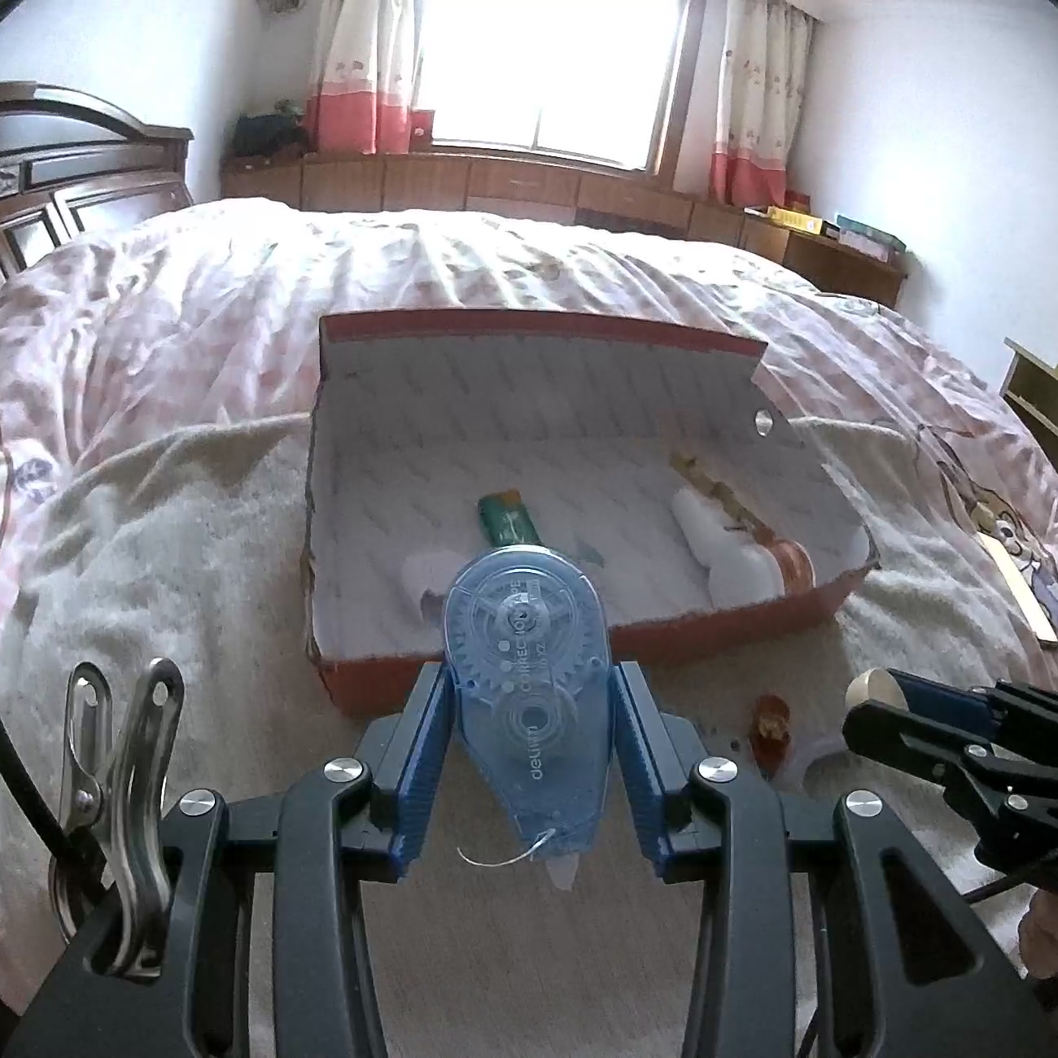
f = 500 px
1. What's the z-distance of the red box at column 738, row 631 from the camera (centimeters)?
Approximately 21.7 cm.
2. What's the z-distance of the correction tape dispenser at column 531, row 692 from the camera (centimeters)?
Approximately 11.0 cm.
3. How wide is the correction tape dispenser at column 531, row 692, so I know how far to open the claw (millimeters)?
It's about 35 mm across.
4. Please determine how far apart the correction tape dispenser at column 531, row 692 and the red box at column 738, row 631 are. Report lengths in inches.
It's about 5.6 in.
